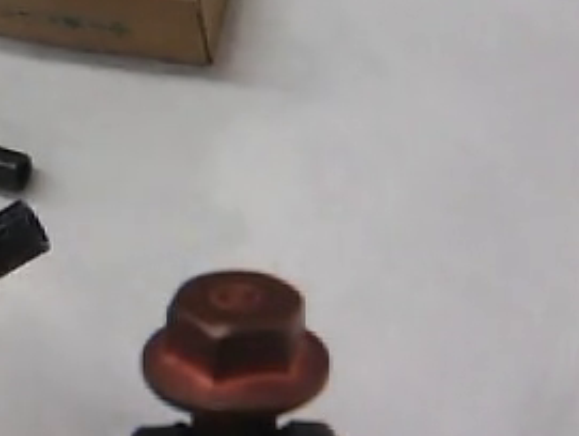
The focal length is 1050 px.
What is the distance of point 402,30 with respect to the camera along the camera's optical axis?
47.8 centimetres

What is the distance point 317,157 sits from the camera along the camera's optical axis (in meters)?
0.455

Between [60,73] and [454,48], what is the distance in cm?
17.8

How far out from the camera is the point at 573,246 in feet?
1.431

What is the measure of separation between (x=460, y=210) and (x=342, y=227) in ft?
0.161

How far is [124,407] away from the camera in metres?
0.414

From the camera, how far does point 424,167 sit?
0.451 m

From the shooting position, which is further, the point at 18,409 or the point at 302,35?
the point at 302,35

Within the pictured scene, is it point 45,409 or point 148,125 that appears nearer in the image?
point 45,409

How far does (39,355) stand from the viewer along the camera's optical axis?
423mm

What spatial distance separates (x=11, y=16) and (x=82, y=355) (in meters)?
0.158

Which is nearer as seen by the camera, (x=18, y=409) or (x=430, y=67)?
(x=18, y=409)

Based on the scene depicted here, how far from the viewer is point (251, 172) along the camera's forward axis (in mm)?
452

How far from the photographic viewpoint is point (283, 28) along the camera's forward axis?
0.480 metres

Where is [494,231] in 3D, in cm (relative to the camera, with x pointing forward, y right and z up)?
(43.9, 8.4, -0.6)

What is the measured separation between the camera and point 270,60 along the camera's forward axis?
47.3cm

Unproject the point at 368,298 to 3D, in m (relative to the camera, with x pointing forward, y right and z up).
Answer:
(0.429, 0.032, -0.032)

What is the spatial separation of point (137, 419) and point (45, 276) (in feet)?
0.238

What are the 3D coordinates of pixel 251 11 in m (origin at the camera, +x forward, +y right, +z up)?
(0.484, -0.018, 0.095)
